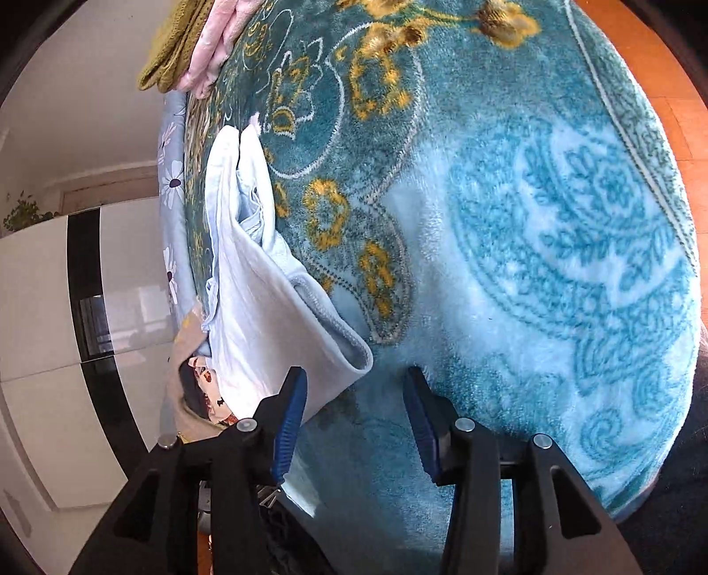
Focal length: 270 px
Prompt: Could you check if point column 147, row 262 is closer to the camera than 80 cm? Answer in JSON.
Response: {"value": false}

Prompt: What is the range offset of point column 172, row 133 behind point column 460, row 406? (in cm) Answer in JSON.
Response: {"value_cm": 47.7}

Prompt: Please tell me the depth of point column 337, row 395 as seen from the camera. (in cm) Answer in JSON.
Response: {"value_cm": 15.0}

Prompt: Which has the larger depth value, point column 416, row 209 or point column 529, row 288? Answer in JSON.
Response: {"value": "point column 416, row 209"}

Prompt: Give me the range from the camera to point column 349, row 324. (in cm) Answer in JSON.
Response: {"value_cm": 14.3}

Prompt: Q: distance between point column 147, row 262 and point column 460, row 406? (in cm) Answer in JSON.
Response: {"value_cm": 199.0}

